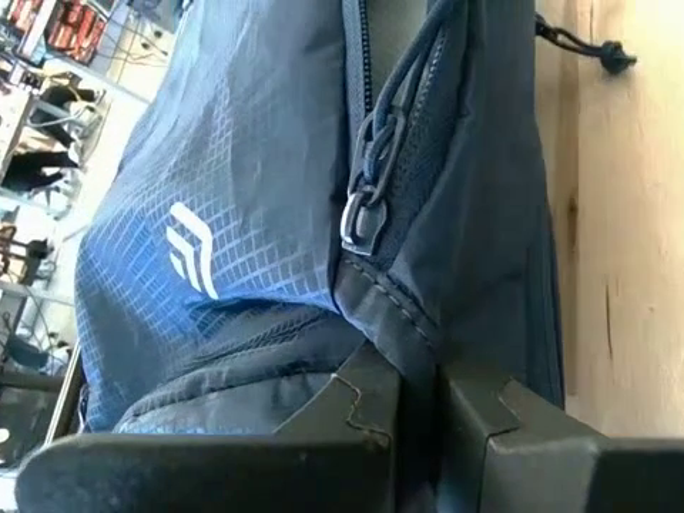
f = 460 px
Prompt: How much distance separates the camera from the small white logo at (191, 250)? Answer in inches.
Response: About 5.1 inches from the camera.

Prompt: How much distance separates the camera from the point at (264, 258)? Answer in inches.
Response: About 4.4 inches from the camera.

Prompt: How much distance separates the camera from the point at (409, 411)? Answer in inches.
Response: About 3.1 inches from the camera.

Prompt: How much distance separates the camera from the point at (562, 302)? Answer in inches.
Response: About 6.3 inches from the camera.

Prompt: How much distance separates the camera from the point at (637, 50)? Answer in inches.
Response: About 6.7 inches from the camera.

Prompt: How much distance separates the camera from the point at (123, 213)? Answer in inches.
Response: About 6.1 inches from the camera.

